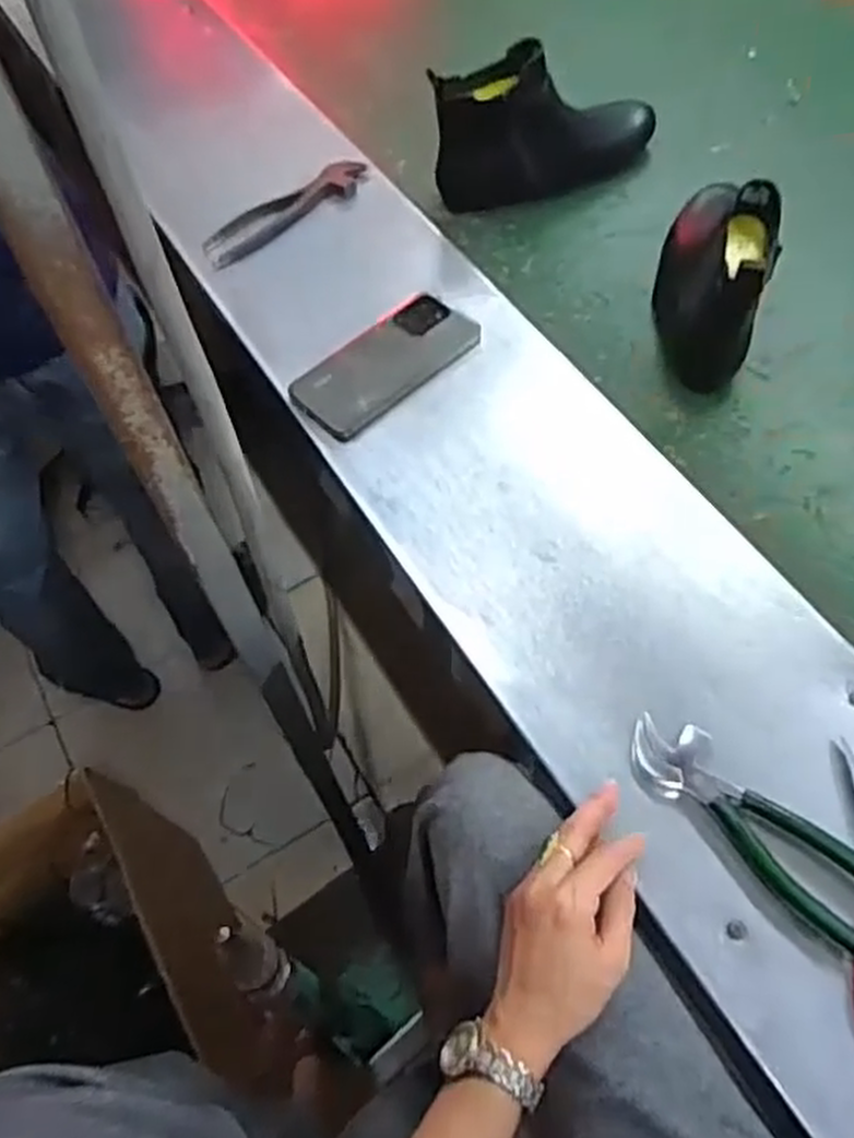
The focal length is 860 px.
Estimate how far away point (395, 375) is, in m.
0.77
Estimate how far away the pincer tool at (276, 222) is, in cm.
90.9
